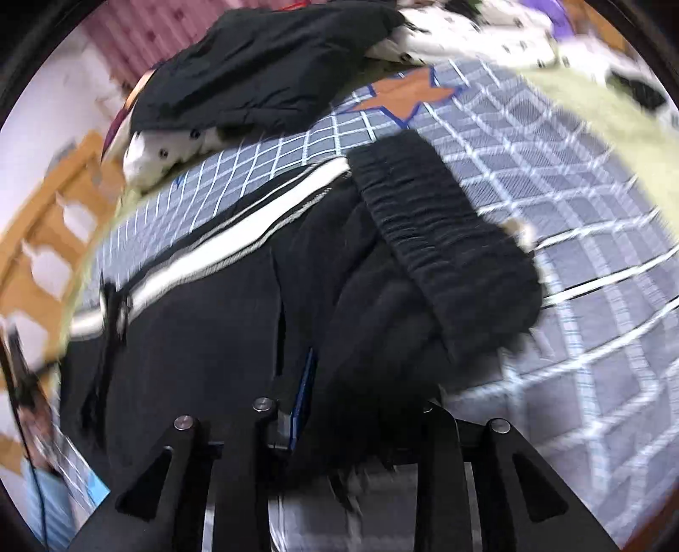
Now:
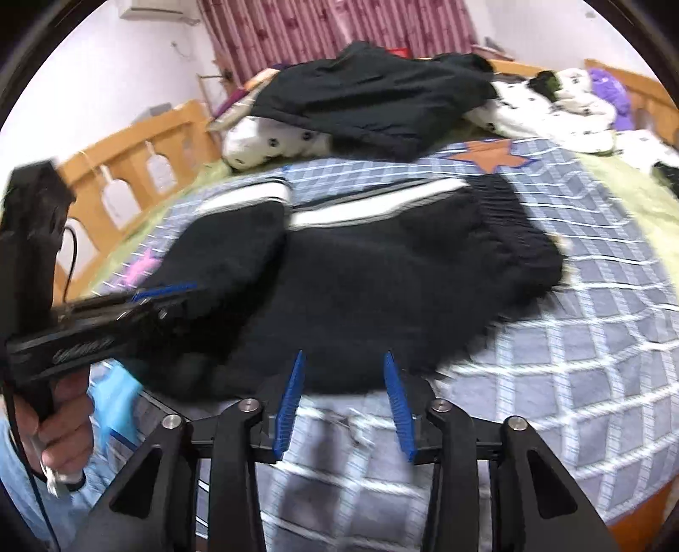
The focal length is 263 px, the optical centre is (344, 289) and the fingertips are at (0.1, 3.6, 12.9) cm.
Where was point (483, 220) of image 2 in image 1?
[377, 232]
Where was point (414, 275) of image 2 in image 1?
[286, 359]
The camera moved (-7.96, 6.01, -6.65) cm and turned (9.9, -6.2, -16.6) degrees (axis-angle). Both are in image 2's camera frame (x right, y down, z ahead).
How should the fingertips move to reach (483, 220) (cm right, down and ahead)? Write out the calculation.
In image 1: (377, 232)
Lens distortion: too large to triangulate
Estimated depth ≈ 18.4 cm
Right of the camera ≈ 11.2 cm
Down from the camera ≈ -5.6 cm
From the fingertips = (right, down, depth) - fingertips = (11.2, -5.6, 18.4) - (0.1, 3.6, 12.9) = (11.1, -9.2, 5.5) cm
Between the fingers? no
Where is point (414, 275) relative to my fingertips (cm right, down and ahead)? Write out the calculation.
In image 1: (286, 359)
Lens distortion: small
With the camera's turn undone = (286, 359) rotated by (-9.9, 6.2, 16.6) degrees = (288, 391)
Parallax in x = 288 - 414 = -126 px
Pixels from centre = 288 - 344 = -56 px
Depth = (focal length * move right - pixels from centre * move ahead) / parallax = (263 * (-7.96) - (-56) * (-6.65)) / (-126) = (-2093.48 - 372.4) / (-126) = -2465.88 / (-126) = 19.6 cm
Right of the camera ≈ 5.4 cm
Down from the camera ≈ -1.1 cm
From the fingertips = (right, down, depth) - fingertips = (5.4, -1.1, 19.6) - (0.1, 3.6, 12.9) = (5.3, -4.7, 6.7) cm
Between the fingers? no
